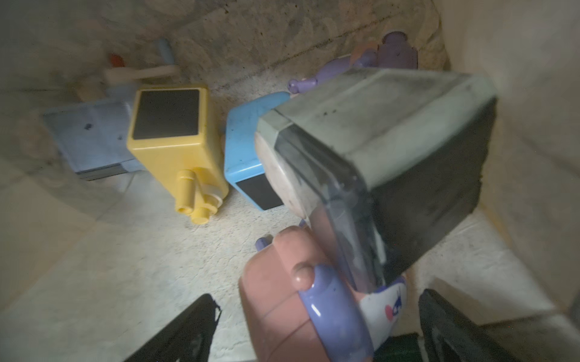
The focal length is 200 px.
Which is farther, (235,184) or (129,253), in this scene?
(129,253)

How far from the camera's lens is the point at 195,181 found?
150 mm

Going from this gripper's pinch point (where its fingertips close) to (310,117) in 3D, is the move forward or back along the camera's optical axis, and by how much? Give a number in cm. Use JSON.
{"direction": "back", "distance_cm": 2.0}

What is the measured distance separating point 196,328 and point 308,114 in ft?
0.309

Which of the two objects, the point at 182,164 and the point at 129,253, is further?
the point at 129,253

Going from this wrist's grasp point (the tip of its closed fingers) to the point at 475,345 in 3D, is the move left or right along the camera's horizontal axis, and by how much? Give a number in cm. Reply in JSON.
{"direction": "right", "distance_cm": 4.7}

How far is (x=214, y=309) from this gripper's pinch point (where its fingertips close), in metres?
0.045

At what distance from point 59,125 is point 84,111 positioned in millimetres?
22

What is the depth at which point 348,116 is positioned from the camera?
68 mm

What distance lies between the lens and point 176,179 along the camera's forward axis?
152 millimetres

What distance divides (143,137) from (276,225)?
0.111 metres

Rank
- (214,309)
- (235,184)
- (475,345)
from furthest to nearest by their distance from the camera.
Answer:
(235,184), (214,309), (475,345)

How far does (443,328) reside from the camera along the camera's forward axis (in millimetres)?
72

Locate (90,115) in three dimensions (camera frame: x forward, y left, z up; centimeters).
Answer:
(17.4, 17.5, 5.4)

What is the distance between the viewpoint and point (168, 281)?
0.544 ft

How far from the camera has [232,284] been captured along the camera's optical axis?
154 mm

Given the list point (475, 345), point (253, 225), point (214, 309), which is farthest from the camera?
point (253, 225)

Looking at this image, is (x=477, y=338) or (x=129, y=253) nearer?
(x=477, y=338)

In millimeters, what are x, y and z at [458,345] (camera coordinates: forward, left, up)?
(64, -52, -48)

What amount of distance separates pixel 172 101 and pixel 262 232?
11.5 centimetres

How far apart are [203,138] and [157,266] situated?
0.115 meters

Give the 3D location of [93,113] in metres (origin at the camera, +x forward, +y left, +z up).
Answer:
(0.174, 0.173, 0.056)

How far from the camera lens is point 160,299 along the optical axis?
6.27 inches

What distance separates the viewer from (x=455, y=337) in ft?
0.214

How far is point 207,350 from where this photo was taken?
91 millimetres

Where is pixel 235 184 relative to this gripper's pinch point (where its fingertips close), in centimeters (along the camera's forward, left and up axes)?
(4.0, 4.4, 5.0)
